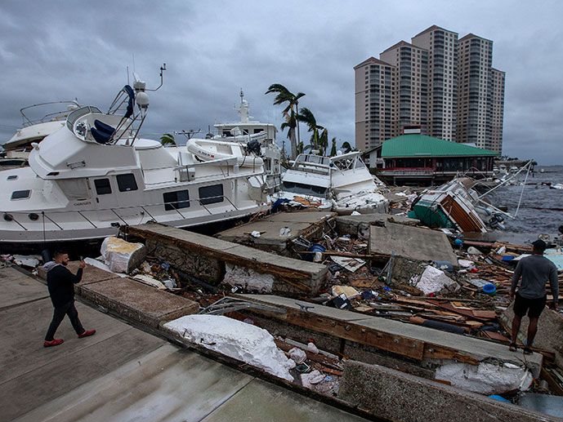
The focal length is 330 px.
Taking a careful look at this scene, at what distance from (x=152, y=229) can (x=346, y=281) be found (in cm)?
526

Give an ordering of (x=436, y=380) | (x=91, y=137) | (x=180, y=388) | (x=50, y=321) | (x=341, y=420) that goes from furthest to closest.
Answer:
(x=91, y=137)
(x=50, y=321)
(x=436, y=380)
(x=180, y=388)
(x=341, y=420)

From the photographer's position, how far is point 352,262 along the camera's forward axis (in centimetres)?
864

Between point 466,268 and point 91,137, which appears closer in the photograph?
point 466,268

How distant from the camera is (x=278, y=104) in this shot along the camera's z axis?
3059 centimetres

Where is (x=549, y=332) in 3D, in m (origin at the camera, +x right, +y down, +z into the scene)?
(3.86, 1.75, 4.41)

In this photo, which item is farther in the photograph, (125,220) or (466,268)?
(125,220)

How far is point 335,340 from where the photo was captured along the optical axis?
4.74m

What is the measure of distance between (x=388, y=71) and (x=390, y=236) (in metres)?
79.4

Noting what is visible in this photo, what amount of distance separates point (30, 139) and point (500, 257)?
24.3m

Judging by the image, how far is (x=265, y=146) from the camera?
64.5 ft

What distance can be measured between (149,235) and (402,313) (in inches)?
256

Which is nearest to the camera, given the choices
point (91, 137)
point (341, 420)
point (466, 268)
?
point (341, 420)

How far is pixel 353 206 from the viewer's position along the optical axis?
57.4 ft

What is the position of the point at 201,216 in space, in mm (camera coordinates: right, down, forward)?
(-2737, 198, 11647)

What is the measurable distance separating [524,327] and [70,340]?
641cm

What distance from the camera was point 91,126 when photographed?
10.8m

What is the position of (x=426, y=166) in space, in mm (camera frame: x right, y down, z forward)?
(22824, -7054, 49631)

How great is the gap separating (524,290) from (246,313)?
423 centimetres

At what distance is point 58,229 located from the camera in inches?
390

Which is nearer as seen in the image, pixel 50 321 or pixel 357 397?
pixel 357 397

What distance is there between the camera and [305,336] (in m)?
5.00

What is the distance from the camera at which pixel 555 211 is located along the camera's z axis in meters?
24.7
